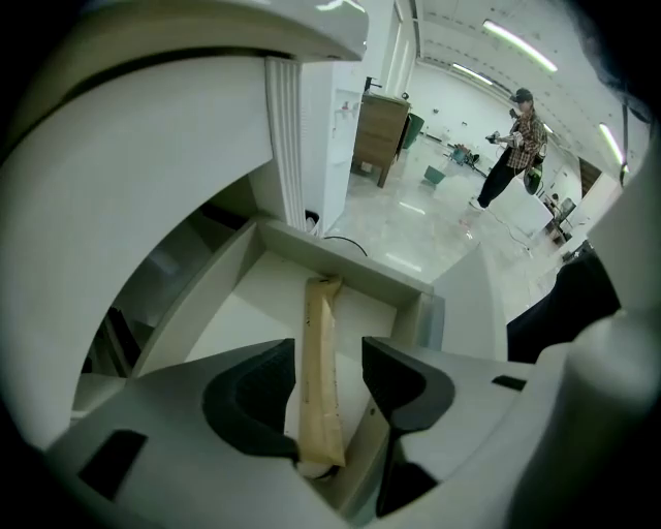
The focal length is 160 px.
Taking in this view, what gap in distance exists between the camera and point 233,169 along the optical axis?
0.10 m

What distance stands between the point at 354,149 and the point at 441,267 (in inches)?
44.94

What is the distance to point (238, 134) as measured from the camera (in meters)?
0.09

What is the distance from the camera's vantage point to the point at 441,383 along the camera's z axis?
4.7cm

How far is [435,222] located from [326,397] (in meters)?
1.45

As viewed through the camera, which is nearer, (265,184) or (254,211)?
(265,184)

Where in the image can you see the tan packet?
(318, 413)

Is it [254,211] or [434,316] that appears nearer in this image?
[434,316]

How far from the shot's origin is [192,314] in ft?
0.42

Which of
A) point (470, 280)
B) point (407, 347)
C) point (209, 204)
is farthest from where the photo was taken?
point (209, 204)

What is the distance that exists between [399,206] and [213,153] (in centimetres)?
136.8

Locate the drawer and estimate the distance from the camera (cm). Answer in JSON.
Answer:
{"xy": [355, 270], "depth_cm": 17.3}

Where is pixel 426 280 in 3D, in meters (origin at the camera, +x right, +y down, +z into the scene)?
(0.557, 0.103, 0.836)

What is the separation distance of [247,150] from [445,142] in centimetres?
593.6

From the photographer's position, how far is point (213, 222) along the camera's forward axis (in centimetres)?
26.4

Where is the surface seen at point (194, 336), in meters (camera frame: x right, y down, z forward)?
(-0.159, 0.085, 0.136)

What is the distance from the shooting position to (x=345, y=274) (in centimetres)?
18.7

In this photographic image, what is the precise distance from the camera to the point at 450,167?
2.24m

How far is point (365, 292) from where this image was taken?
7.86 inches
